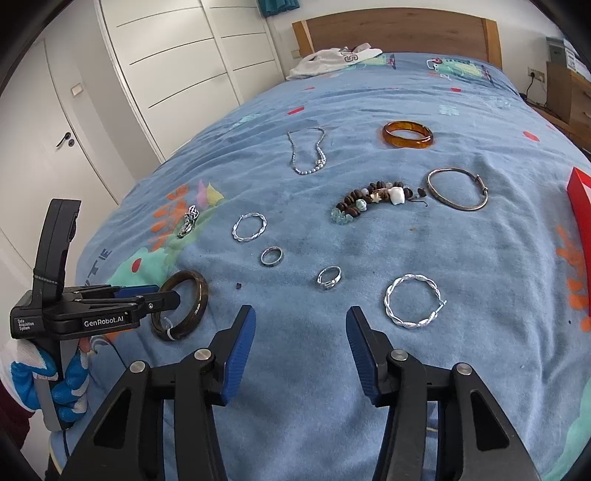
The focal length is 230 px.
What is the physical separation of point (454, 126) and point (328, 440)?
43.6 cm

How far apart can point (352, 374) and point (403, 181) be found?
185 mm

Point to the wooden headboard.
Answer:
(395, 33)

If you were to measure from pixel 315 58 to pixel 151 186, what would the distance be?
4.395 feet

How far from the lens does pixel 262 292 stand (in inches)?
6.95

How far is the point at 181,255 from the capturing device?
0.236 metres

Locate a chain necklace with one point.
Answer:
(308, 151)

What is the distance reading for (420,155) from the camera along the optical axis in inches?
8.99

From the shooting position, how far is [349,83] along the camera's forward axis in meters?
0.650

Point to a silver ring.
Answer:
[328,278]

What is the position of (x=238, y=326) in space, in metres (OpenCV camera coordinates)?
(-0.028, 0.033, 0.096)

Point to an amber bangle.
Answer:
(407, 133)

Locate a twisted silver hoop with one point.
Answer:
(413, 302)

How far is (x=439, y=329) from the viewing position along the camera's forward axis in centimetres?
11.6

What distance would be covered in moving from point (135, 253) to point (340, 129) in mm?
379

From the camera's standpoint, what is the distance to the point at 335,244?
187mm

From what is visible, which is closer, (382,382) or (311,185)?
(382,382)

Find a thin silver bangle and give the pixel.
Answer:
[458,188]

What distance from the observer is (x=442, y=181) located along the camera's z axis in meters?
0.194

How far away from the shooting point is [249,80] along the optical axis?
1303mm

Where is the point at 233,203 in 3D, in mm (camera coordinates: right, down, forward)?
(-83, -61, 269)

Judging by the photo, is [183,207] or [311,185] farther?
[183,207]

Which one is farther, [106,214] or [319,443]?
[106,214]
